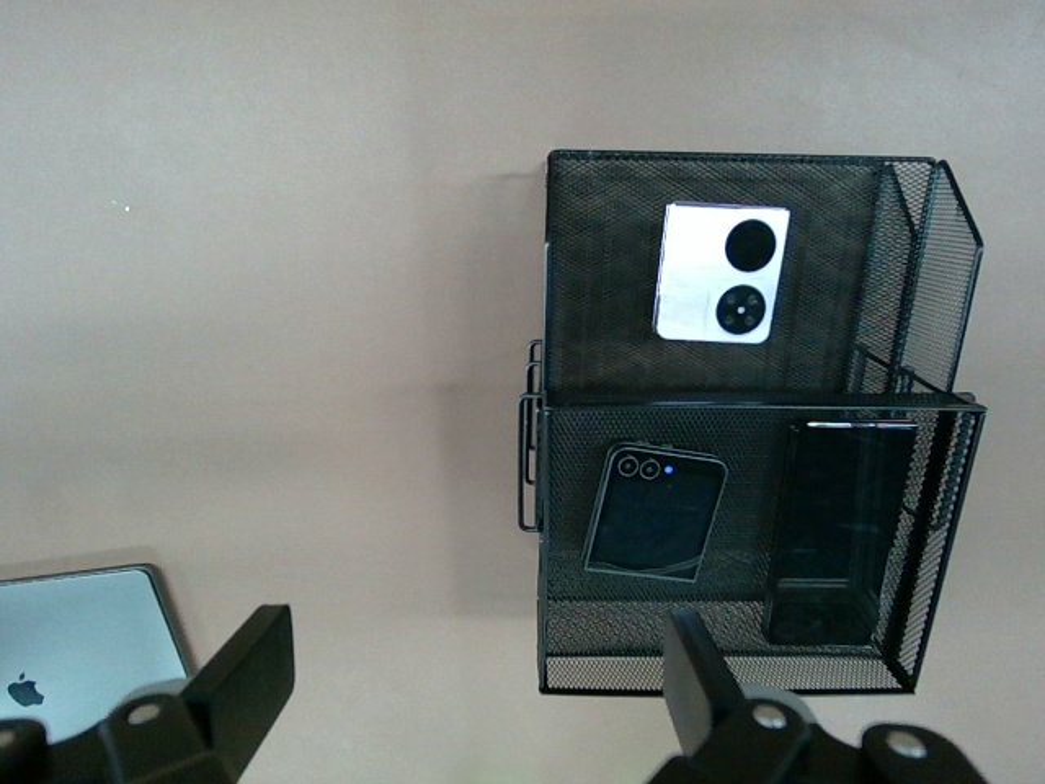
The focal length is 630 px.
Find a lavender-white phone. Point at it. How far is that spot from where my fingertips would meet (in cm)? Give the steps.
Where the fingertips would meet: pixel (485, 624), depth ≈ 16.4 cm
Lavender-white phone: pixel (724, 273), depth ≈ 38.6 cm
Forward = object depth - fingertip depth = 38.6 - 16.4 = 22.2 cm
Right of the fingertips ≈ 13.2 cm
Down from the fingertips ≈ -13.4 cm
Total distance = √(forward² + right² + down²) = √(22.2² + 13.2² + (-13.4)²) = 29.1 cm
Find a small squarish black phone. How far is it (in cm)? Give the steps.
Pixel: (655, 513)
Edges: (595, 501), (710, 527)
Apparent span = √((710 - 595)² + (527 - 501)²) = 118 px
Actual span ≈ 7.2 cm
Depth = focal length × actual span / apparent span = 630 × 7.2 / 118 = 38.4 cm
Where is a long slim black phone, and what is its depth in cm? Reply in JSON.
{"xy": [840, 531], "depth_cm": 39.1}
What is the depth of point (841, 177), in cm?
45.0
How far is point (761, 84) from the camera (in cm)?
43.4
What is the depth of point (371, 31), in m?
0.424
